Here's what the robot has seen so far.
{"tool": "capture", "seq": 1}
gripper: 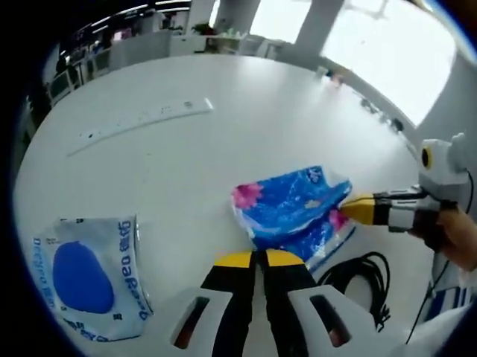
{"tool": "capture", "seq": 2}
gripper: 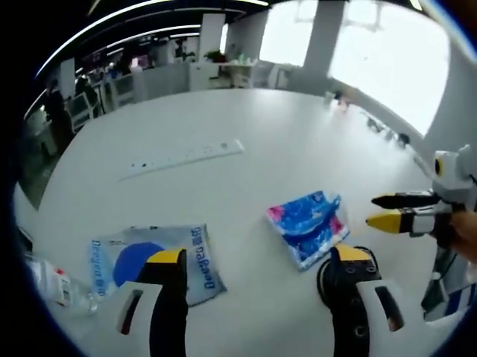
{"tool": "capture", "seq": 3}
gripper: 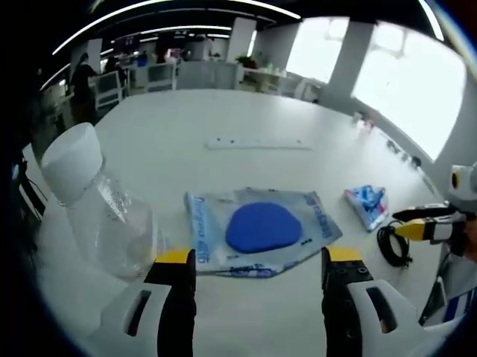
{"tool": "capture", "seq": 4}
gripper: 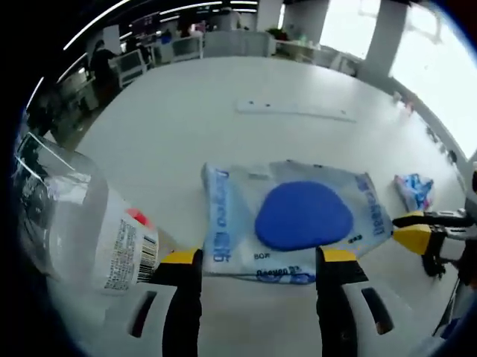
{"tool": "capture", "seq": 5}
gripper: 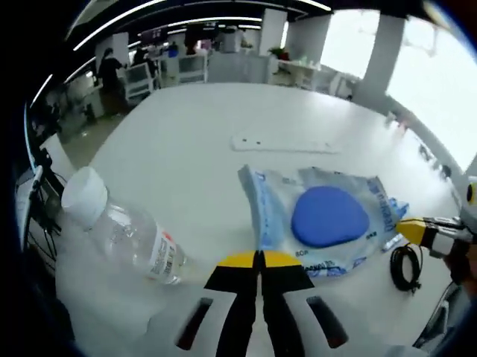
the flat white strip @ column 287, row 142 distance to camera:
15.2 inches
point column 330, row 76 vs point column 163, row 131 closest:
point column 163, row 131
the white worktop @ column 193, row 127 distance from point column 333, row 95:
113.1 inches
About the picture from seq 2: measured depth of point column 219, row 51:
92.1 inches
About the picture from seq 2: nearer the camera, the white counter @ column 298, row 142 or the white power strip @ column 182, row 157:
the white power strip
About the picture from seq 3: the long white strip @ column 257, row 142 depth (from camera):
15.4 inches
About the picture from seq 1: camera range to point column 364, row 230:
7.1 inches
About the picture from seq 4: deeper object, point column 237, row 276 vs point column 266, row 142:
point column 266, row 142
